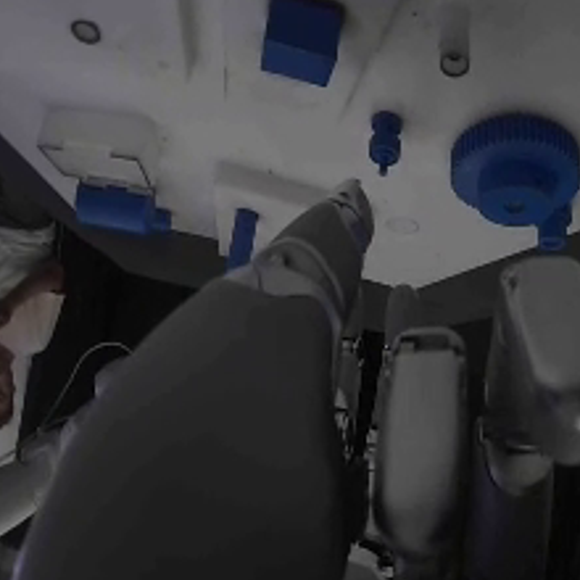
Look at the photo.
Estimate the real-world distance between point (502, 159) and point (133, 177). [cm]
That's roughly 19.7 cm.
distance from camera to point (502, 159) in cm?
Around 13.6 cm.
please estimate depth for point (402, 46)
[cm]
11.6 cm from the camera.
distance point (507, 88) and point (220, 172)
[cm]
They're about 16.0 cm apart.
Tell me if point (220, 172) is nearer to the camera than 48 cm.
Yes.
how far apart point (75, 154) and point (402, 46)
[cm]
roughly 17.6 cm
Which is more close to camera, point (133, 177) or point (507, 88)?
Point (507, 88) is nearer.
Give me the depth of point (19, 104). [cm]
Roughly 17.1 cm from the viewpoint.
